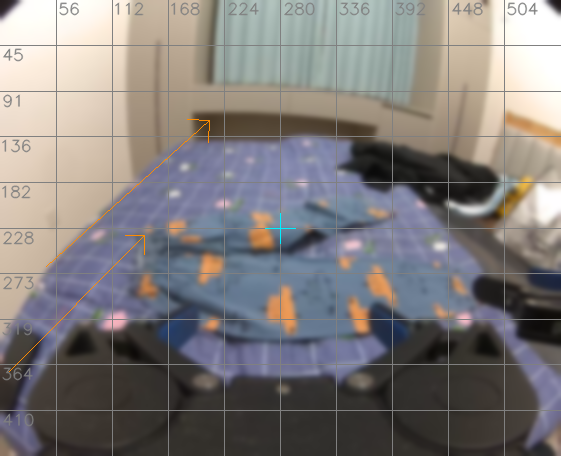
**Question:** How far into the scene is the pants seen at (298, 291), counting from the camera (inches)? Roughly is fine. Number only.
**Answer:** 17

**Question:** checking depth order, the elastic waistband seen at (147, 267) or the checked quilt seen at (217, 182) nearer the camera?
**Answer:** elastic waistband

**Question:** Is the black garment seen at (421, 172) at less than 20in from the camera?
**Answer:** nope

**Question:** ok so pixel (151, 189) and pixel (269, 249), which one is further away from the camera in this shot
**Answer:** pixel (151, 189)

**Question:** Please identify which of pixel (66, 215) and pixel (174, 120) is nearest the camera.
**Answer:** pixel (66, 215)

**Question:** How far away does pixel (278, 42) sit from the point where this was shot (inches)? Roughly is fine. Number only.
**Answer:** 68

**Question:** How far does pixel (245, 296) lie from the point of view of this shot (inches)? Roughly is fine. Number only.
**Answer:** 16

